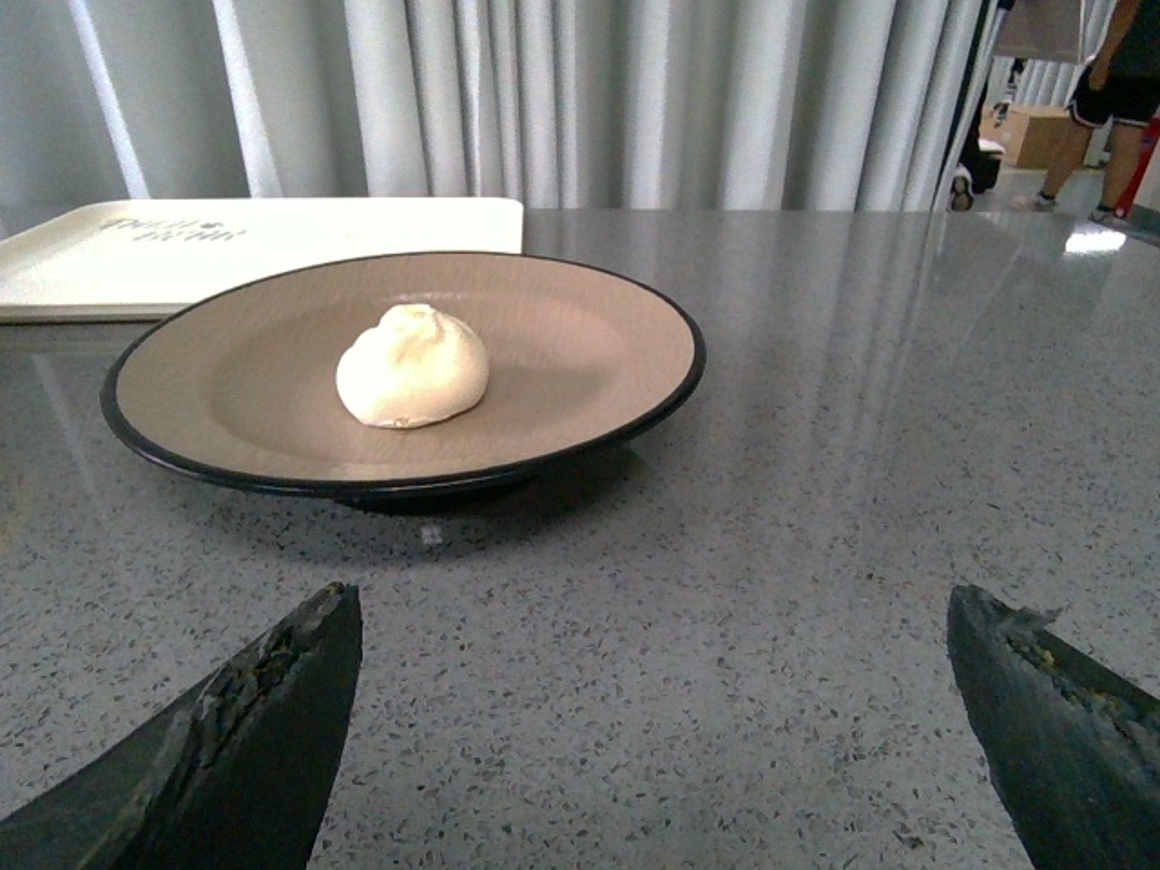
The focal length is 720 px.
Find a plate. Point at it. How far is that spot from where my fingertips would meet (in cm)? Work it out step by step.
Where the fingertips would meet: at (637, 605), depth ≈ 10.0 cm
Plate: at (223, 394), depth ≈ 27.1 cm
Forward = object depth - fingertip depth = 27.1 - 10.0 = 17.1 cm
Right of the fingertips ≈ -14.3 cm
Down from the fingertips ≈ -4.1 cm
Straight-line distance = √(forward² + right² + down²) = √(17.1² + (-14.3)² + (-4.1)²) = 22.7 cm
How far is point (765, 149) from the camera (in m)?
0.68
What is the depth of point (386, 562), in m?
0.24
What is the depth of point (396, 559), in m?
0.24
